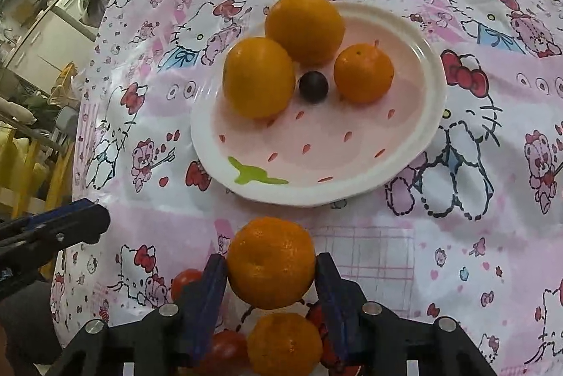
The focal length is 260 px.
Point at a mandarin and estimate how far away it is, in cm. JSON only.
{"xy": [272, 254], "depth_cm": 11.0}
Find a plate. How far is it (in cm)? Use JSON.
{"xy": [328, 151], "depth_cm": 17.6}
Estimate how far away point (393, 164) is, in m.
0.132
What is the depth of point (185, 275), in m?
0.166
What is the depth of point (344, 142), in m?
0.174
